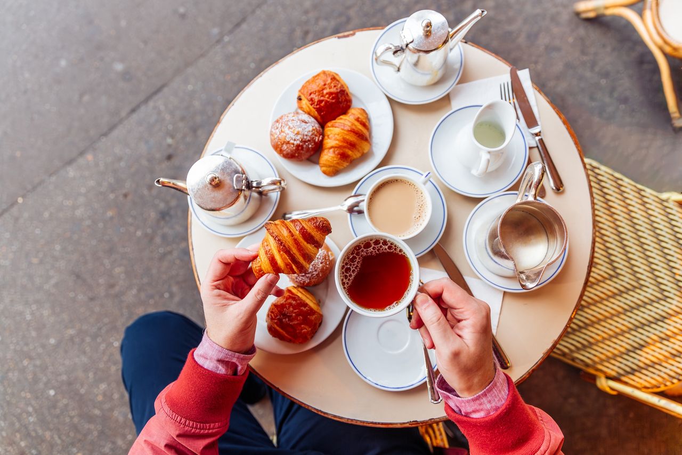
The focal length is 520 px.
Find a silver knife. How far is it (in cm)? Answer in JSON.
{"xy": [534, 129], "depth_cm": 81.5}
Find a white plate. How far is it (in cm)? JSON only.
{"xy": [376, 129], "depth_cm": 83.8}
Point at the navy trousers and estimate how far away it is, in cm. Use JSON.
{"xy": [243, 434], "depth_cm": 93.3}
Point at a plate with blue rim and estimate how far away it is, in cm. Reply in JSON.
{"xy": [479, 243], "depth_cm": 78.9}
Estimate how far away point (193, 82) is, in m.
1.330
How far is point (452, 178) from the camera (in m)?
0.819
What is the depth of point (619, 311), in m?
0.937
